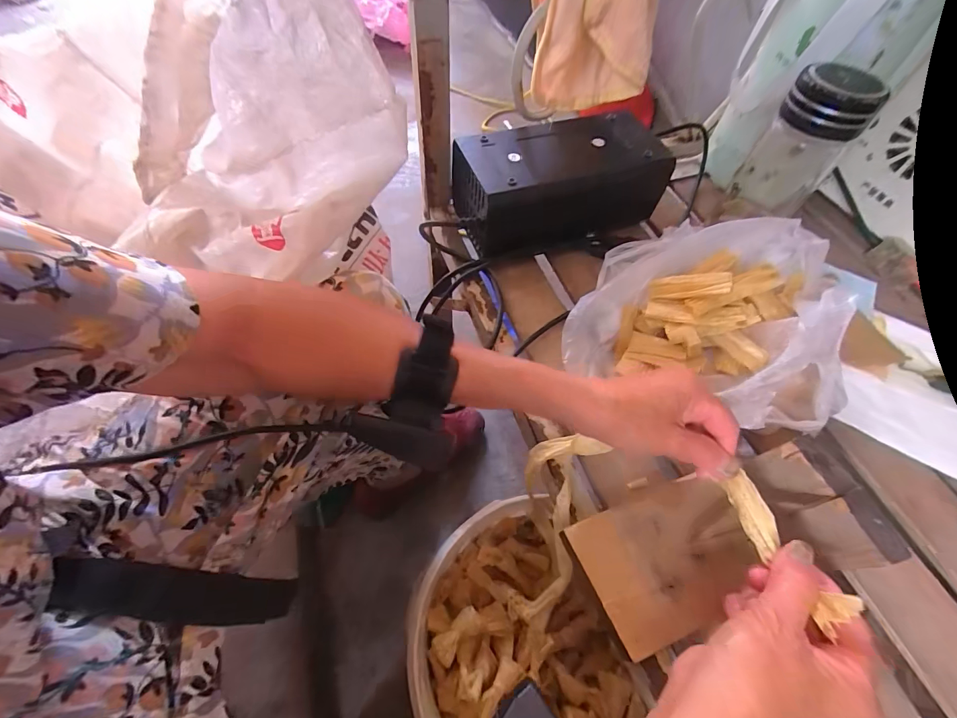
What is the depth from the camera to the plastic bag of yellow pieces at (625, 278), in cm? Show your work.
Edges: (565, 321), (850, 321)
Real size across the line of sight ~ 26.2 cm
Size in the image = 850 - 565 = 285 px
Focal length ~ 410 px
Distance = focal length * real size / size in the image = 410 * 26.2 / 285 = 37.7 cm
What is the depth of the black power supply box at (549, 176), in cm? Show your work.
Edges: (453, 201), (675, 159)
Real size across the line of sight ~ 25.0 cm
Size in the image = sqrt((675 - 453)**2 + (201 - 159)**2) = 226 px
Distance = focal length * real size / size in the image = 410 * 25.0 / 226 = 45.4 cm
